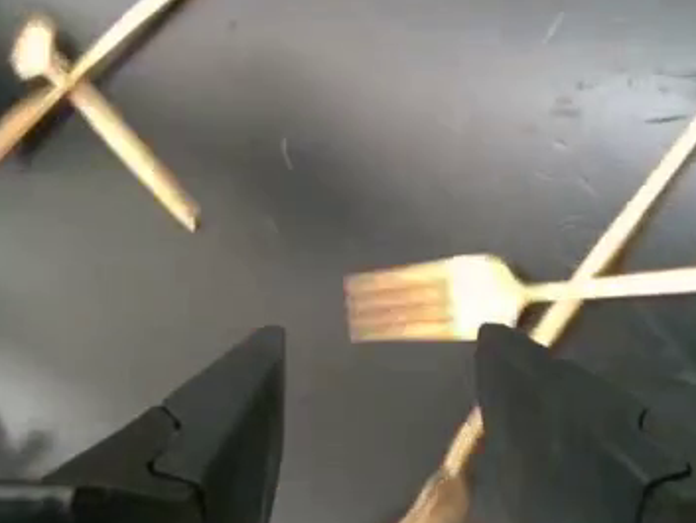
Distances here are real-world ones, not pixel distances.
Question: Give me the direct distance from the spot at pixel x=267, y=99 to the spot at pixel x=119, y=448.
Answer: 23.4 centimeters

Question: From the camera, how far is the spot at pixel x=144, y=443?
Answer: 6.6 centimeters

Question: If I drew a straight line from the spot at pixel x=320, y=397 to the spot at pixel x=608, y=188, how long would it be?
Answer: 13.8 centimeters

Question: Depth reading at the spot at pixel x=608, y=188?
Answer: 21.6 centimeters

Question: What's farther from the viewpoint: the spot at pixel x=119, y=448 or the spot at pixel x=20, y=314?
Answer: The spot at pixel x=20, y=314

